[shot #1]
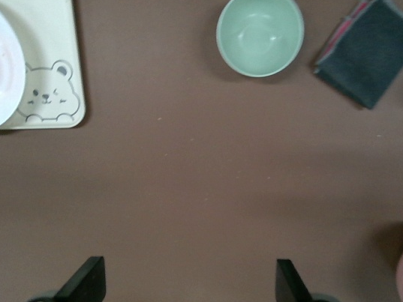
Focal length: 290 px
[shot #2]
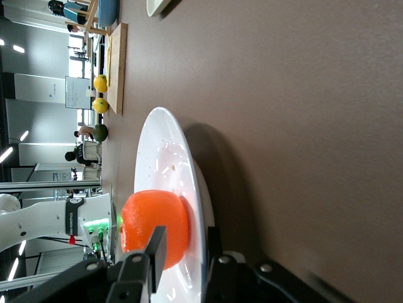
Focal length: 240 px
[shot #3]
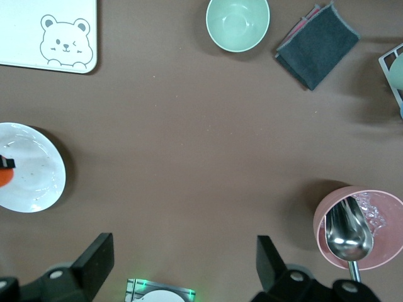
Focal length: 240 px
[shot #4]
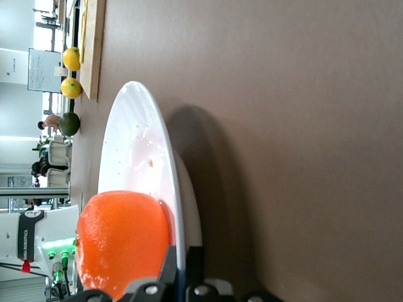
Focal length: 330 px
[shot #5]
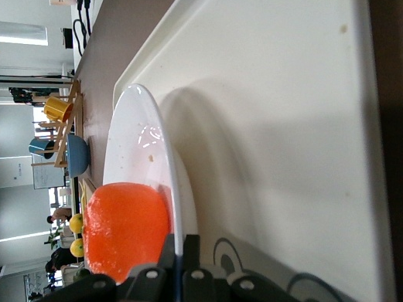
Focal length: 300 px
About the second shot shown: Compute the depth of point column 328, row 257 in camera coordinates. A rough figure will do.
around 4 inches
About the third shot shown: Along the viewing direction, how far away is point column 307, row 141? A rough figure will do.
around 22 inches
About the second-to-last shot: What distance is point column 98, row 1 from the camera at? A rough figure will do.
around 26 inches
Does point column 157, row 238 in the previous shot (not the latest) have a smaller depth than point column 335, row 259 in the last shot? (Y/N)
N
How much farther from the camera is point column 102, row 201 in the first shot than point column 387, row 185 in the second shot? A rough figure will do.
18 inches
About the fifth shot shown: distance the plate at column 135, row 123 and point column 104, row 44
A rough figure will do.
around 14 inches
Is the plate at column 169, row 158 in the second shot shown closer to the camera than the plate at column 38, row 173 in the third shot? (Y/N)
Y
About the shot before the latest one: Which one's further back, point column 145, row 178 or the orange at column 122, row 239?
point column 145, row 178
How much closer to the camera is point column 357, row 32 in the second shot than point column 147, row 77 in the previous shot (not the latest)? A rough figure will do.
9 inches
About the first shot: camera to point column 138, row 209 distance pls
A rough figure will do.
around 21 inches
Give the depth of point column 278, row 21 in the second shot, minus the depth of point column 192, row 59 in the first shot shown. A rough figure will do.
-13 inches
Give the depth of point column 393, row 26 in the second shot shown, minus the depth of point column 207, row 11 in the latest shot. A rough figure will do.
-4 inches
